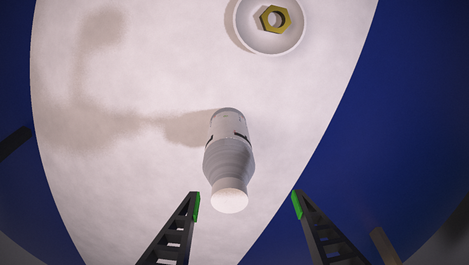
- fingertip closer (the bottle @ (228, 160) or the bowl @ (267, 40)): the bottle
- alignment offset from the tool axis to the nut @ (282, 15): 5.1 cm to the right and 13.0 cm up
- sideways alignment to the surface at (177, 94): 8.2 cm to the left
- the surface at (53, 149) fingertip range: 41.4 cm
